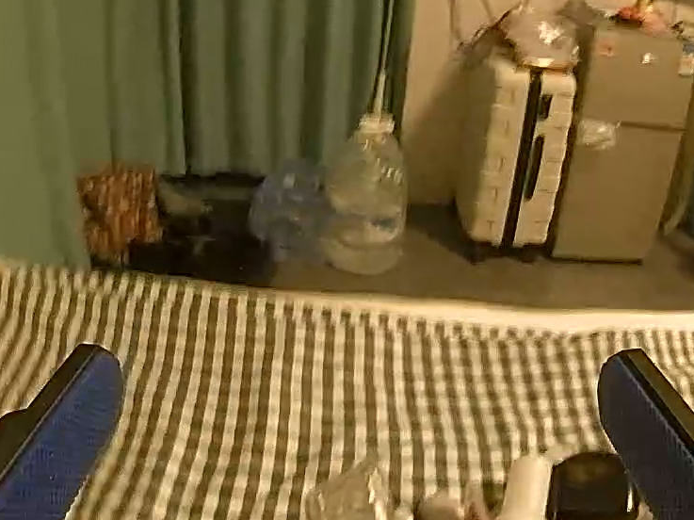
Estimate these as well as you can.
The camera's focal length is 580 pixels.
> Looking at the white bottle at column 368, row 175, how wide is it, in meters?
0.23 m.
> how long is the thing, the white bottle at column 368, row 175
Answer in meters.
0.47 m.
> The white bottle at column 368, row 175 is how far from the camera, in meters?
1.60 m.
